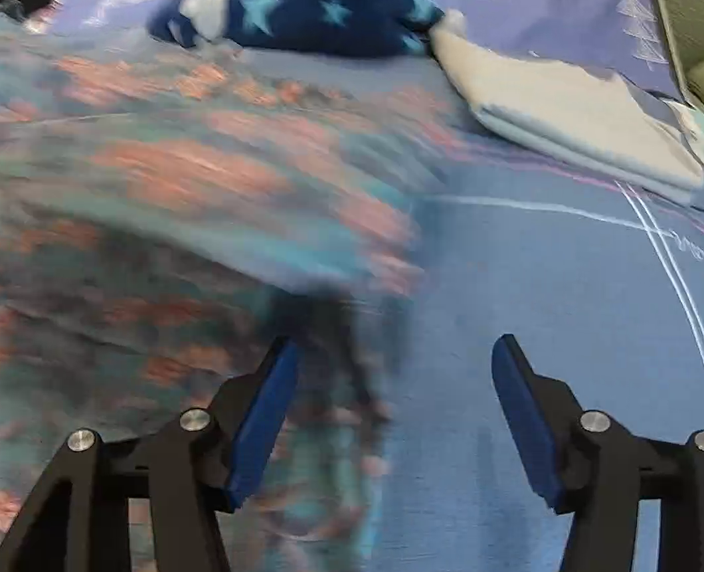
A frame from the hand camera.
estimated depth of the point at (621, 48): 59 centimeters
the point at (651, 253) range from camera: 20 centimeters
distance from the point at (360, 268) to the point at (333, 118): 12 centimeters
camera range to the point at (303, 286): 16 centimeters
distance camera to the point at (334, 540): 11 centimeters
